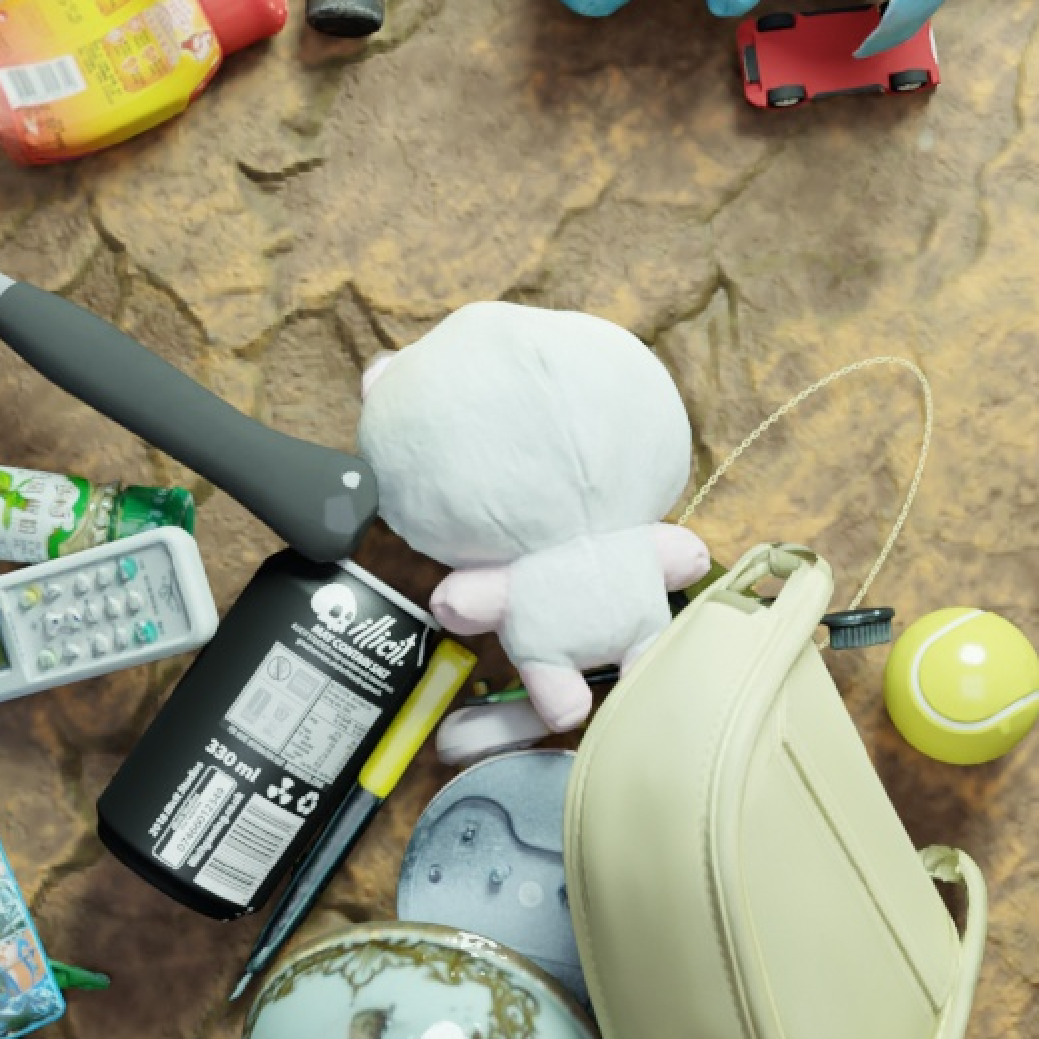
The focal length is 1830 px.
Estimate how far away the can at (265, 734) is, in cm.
74.2
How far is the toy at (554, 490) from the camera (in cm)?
73.8
